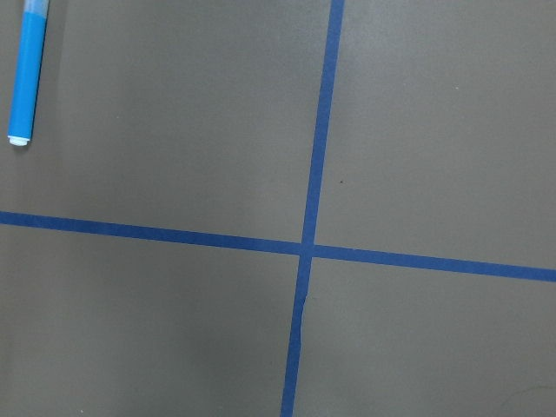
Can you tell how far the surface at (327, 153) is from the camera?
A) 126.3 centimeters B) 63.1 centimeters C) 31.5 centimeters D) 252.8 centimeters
C)
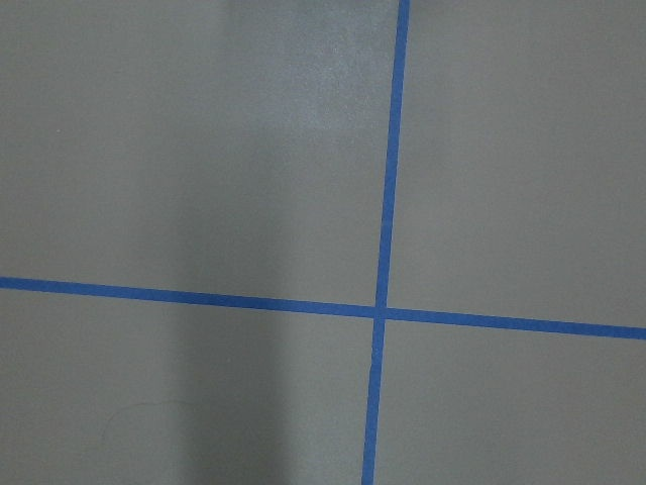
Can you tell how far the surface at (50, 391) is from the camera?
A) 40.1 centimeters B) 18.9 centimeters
A)
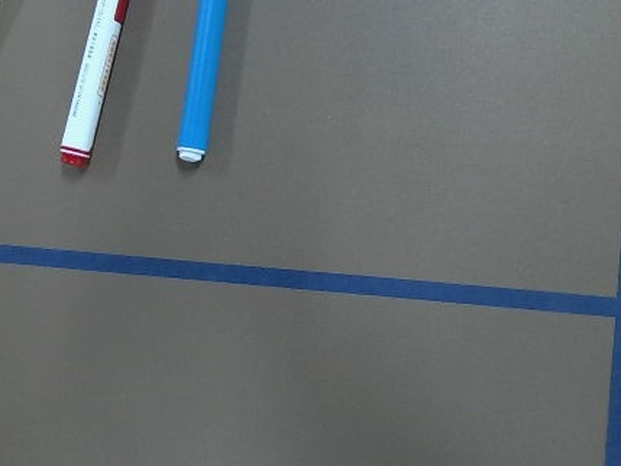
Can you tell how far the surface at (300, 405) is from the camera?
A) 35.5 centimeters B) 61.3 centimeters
A)
